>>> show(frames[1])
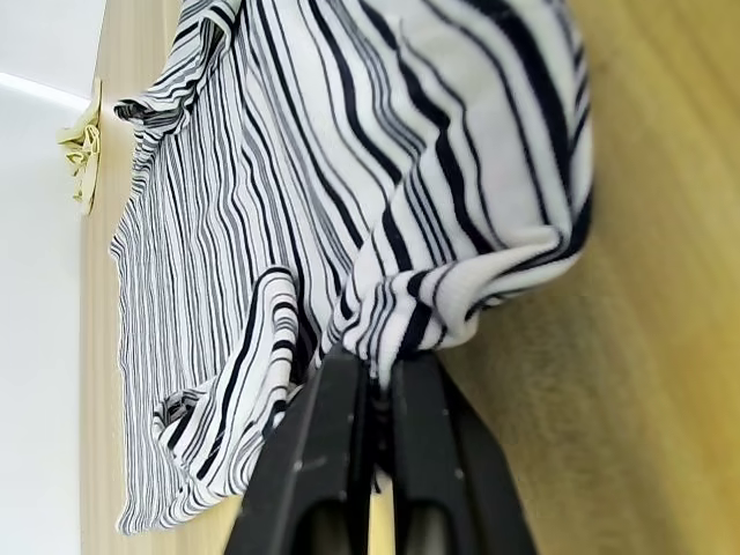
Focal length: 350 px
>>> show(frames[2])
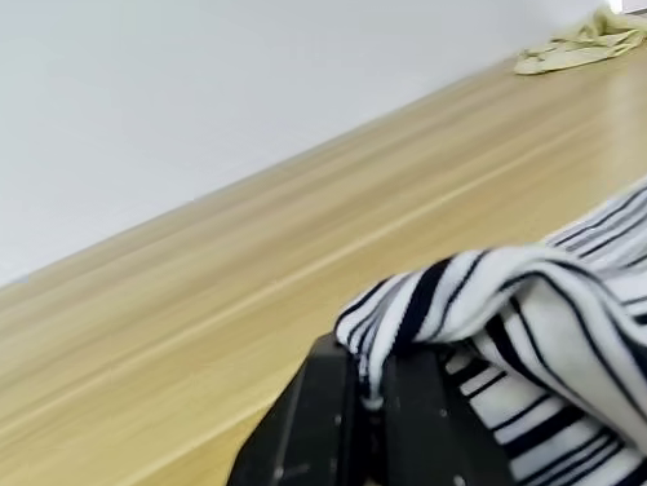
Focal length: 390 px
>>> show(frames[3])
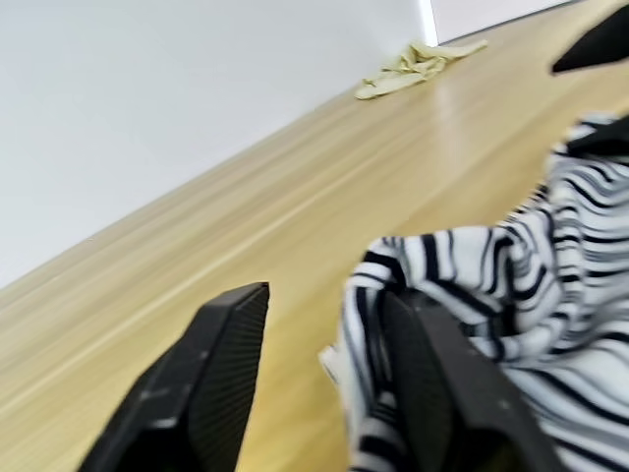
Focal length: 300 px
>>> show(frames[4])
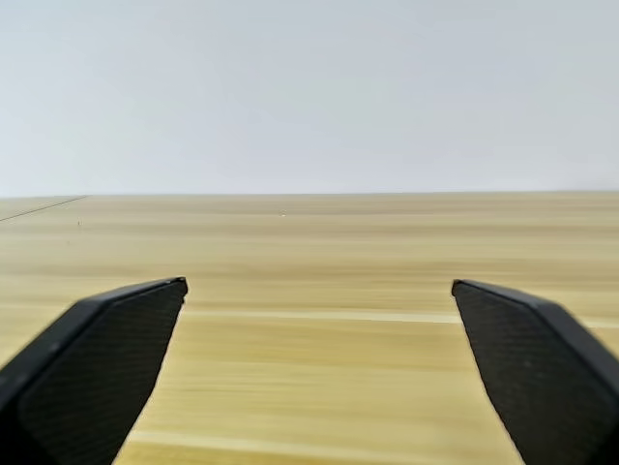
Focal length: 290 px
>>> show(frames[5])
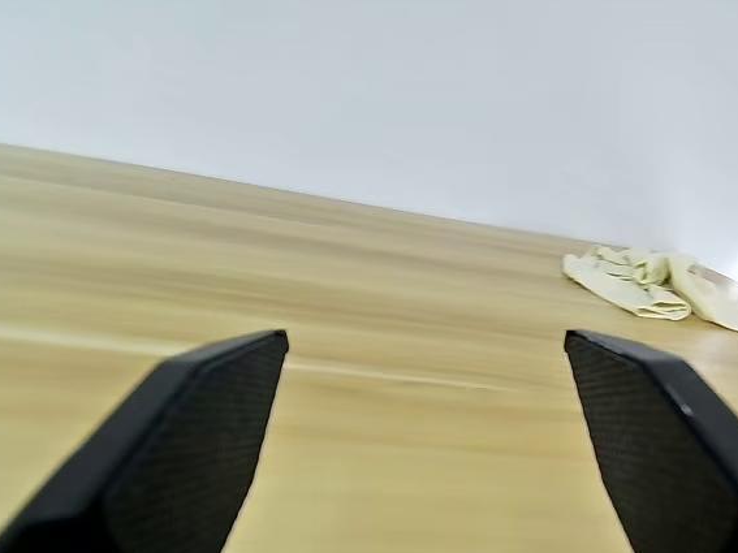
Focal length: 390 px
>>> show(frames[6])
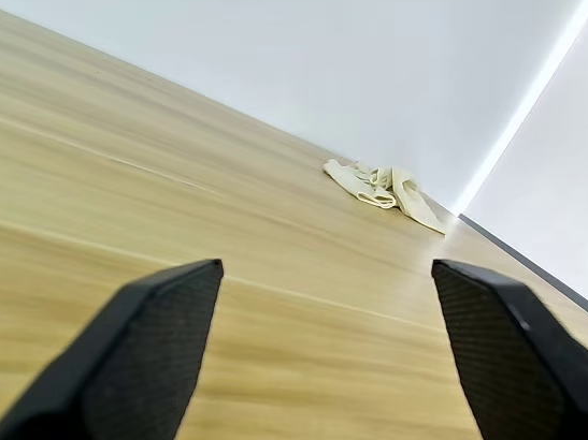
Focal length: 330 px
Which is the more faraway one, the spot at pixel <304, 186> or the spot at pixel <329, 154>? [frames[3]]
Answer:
spot at pixel <329, 154>
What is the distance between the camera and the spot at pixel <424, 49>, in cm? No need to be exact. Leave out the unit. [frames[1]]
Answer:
11
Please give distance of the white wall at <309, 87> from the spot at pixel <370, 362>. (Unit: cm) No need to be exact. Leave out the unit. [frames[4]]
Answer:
44
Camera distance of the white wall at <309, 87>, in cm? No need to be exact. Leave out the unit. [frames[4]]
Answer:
47
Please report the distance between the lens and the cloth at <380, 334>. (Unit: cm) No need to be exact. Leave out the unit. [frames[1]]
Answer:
8
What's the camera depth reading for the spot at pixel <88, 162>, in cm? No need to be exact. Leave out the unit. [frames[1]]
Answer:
64
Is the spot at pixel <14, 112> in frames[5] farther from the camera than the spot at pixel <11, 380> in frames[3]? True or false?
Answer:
True.
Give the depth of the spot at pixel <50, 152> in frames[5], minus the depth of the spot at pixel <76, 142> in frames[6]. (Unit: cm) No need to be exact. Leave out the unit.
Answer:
30
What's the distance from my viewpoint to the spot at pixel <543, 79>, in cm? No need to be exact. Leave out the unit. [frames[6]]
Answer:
76
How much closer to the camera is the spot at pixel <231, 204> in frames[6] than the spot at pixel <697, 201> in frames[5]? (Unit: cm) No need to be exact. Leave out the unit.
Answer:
35
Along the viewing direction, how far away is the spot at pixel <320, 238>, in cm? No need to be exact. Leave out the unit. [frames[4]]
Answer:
40
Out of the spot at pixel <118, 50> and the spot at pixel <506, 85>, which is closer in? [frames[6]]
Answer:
spot at pixel <118, 50>
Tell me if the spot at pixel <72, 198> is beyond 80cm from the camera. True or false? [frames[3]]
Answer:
False.
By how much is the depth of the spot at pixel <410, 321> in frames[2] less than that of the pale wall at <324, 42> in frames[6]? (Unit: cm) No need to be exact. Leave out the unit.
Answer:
54
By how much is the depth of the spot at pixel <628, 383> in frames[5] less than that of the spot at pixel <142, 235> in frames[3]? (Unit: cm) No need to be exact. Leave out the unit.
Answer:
38
